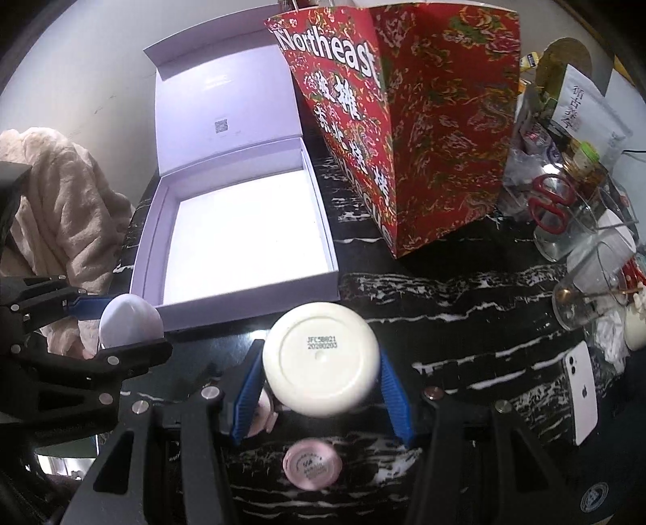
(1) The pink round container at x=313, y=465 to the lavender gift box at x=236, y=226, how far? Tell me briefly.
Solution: 28.3 centimetres or so.
